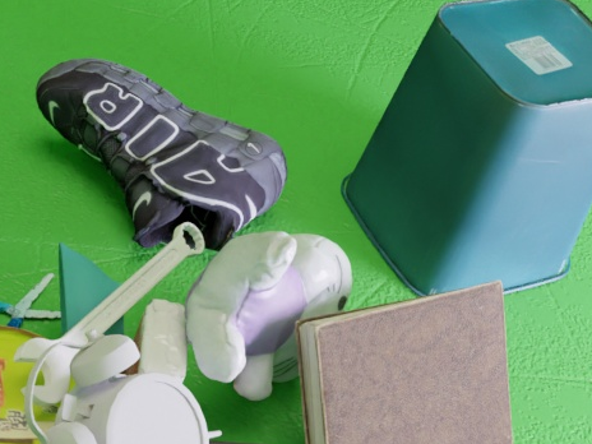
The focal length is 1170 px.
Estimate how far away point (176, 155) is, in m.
1.03
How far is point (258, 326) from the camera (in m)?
0.88
